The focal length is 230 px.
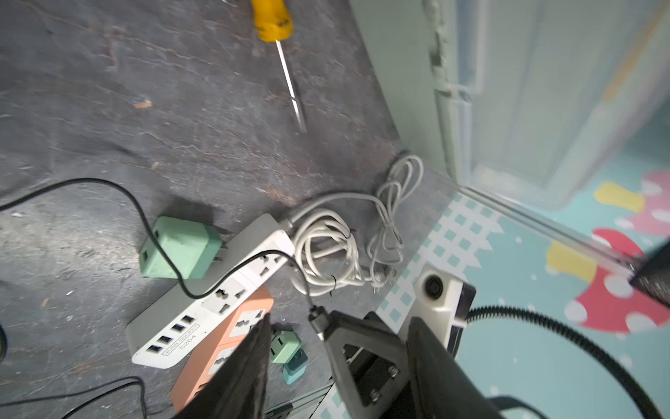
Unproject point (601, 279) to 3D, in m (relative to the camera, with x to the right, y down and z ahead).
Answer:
(0.653, 0.177, 0.579)

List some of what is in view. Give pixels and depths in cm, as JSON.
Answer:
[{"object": "yellow-handled screwdriver", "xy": [273, 18], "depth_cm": 15.6}, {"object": "green adapter", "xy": [177, 254], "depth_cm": 18.3}]

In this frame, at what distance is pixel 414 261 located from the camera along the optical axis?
2.613 ft

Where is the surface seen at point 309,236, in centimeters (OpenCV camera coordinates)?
(-3.8, 4.1, 30.8)

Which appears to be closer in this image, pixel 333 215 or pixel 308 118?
pixel 308 118

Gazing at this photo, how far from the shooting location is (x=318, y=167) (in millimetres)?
282

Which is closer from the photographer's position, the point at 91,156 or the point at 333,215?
the point at 91,156

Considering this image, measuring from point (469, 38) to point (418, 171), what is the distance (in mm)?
329

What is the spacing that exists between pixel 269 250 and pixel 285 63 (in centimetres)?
16.4

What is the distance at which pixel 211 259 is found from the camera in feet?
0.673

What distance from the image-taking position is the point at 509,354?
597mm

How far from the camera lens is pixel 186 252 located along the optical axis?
0.613 ft

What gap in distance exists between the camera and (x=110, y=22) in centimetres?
12.6

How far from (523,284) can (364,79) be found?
0.697m

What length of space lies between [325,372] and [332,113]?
660 millimetres

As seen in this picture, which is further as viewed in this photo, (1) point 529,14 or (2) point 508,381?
(2) point 508,381

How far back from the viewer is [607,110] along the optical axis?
0.160 m

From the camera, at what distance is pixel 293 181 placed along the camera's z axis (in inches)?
10.43
